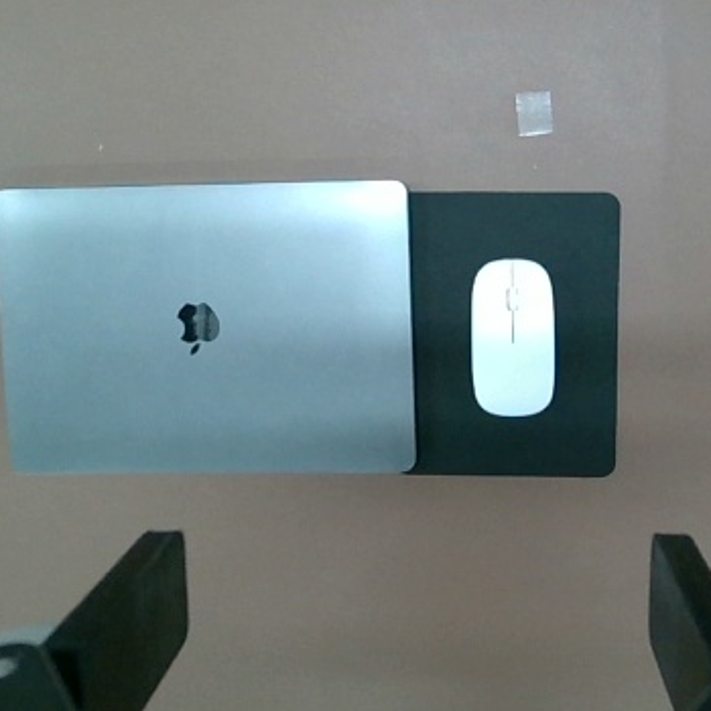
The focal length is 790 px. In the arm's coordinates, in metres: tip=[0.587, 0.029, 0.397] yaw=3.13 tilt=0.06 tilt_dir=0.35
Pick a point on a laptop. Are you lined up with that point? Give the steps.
Laptop: pixel (200, 328)
Where the gripper would land: (487, 280)
Offset right in the image: about -0.206 m
Offset up in the image: about -0.029 m
Image right, in the arm's axes = (cos(yaw), sin(yaw)) = (cos(3.13), sin(3.13)) = (-1.000, 0.012)
Image up, in the arm's axes = (-sin(yaw), cos(yaw)) = (-0.012, -1.000)
Move = offset right * image right + offset up * image up = -0.206 * (-1.000, 0.012) + (-0.029) * (-0.012, -1.000) = (0.206, 0.027) m
New position = tip + move = (0.587, 0.029) + (0.206, 0.027) = (0.793, 0.056) m
Distance to move = sqrt(0.206^2 + 0.027^2) = 0.208 m
Lined up (within 0.02 m)? 0.208 >= 0.02, so no
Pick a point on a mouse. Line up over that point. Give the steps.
Mouse: pixel (510, 287)
Where the gripper would land: (487, 280)
Offset right in the image: about 0.017 m
Offset up in the image: about -0.005 m
Image right, in the arm's axes = (cos(yaw), sin(yaw)) = (cos(3.13), sin(3.13)) = (-1.000, 0.012)
Image up, in the arm's axes = (-sin(yaw), cos(yaw)) = (-0.012, -1.000)
Move = offset right * image right + offset up * image up = 0.017 * (-1.000, 0.012) + (-0.005) * (-0.012, -1.000) = (-0.017, 0.005) m
New position = tip + move = (0.587, 0.029) + (-0.017, 0.005) = (0.570, 0.034) m
Distance to move = sqrt((-0.017)^2 + 0.005^2) = 0.018 m
Already lined up (within 0.02 m)? 0.018 < 0.02, so yes
